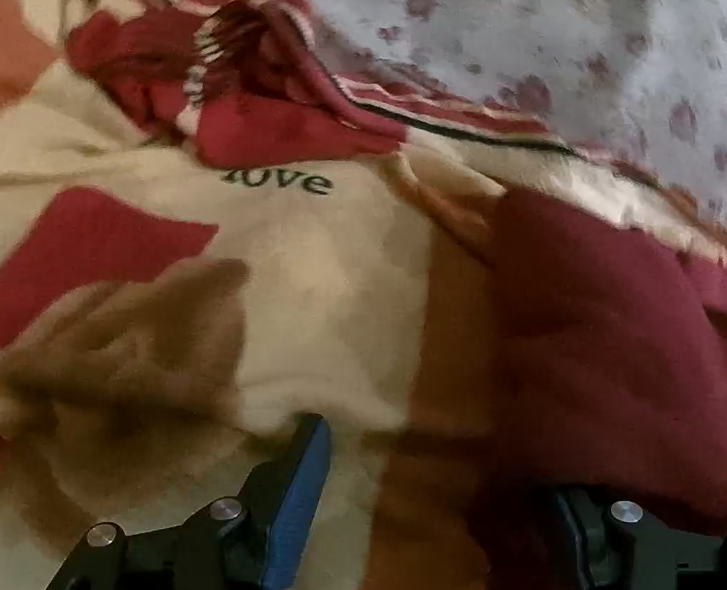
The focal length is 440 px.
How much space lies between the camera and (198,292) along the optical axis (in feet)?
0.468

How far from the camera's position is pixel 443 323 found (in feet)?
0.517

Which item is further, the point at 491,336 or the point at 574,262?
the point at 491,336

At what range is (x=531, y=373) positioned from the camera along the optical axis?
0.109 meters

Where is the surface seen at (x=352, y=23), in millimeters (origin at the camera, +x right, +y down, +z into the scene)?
(-12, -172, 240)

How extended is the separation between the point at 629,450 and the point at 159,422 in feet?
0.394

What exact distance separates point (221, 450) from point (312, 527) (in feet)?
0.101

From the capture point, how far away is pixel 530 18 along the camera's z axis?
223 millimetres

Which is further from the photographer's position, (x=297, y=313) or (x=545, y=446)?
(x=297, y=313)

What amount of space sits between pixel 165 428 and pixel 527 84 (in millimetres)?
264

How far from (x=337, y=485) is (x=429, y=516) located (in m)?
0.026

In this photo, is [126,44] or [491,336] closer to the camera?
[491,336]

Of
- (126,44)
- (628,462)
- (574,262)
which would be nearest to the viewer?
(628,462)

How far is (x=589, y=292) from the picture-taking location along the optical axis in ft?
0.389

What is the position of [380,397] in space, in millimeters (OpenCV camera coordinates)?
(5, 31, 129)

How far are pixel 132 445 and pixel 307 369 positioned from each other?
5.6cm

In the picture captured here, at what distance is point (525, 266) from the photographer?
5.56 inches

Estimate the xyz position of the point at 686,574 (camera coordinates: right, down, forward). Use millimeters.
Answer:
(59, 52, 52)

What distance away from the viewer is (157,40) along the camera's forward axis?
19.5cm

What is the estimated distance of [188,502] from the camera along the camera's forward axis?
96 millimetres

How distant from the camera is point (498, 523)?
0.101m

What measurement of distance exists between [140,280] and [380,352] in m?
0.095

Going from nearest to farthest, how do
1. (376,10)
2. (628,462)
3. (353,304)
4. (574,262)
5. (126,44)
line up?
(628,462)
(574,262)
(353,304)
(126,44)
(376,10)
